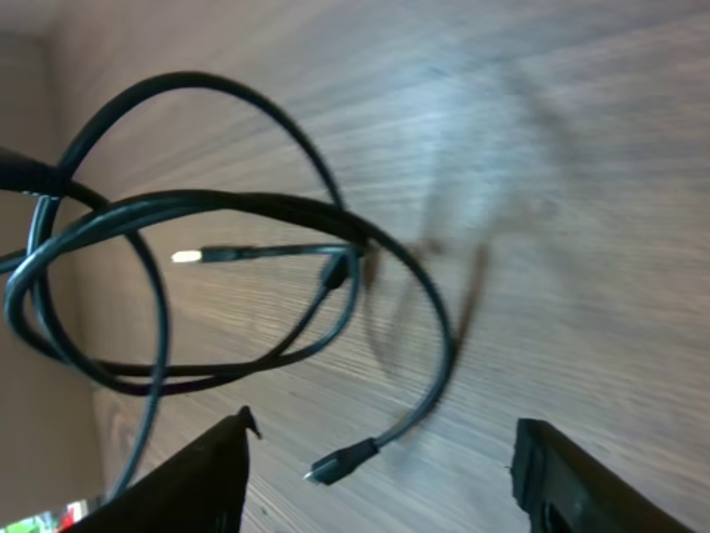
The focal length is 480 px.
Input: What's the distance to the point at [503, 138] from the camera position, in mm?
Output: Estimated at 188 mm.
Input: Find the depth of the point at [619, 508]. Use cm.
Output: Close to 5.9 cm.
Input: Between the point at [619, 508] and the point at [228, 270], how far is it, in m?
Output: Somewhere around 0.361 m.
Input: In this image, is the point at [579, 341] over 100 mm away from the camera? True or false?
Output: True
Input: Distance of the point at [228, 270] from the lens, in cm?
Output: The point at [228, 270] sits about 39.3 cm away.
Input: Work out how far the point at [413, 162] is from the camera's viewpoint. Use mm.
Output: That's 226 mm.
